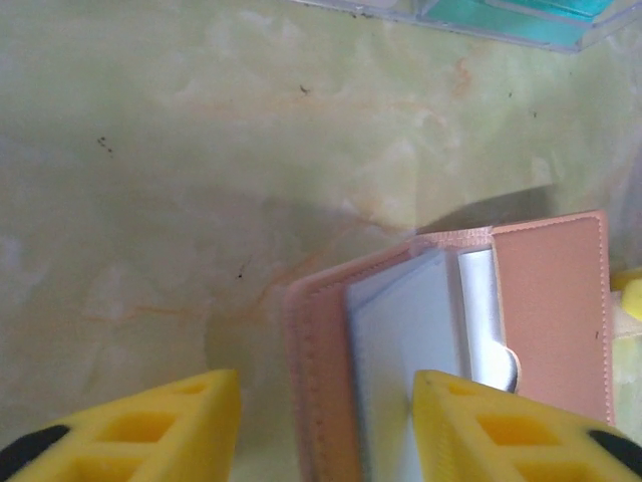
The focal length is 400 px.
Checking: how far is point (419, 66) from my camera right now? Use millimeters. Digits only.
=> 130
Checking: how far is point (581, 389) from my camera right now? Use millimeters. Digits only.
=> 148
Checking: how far is point (179, 98) from my camera right now? Use millimeters. Digits only.
=> 94
Checking: how far is point (600, 79) from my camera right now? Use millimeters. Digits only.
=> 186
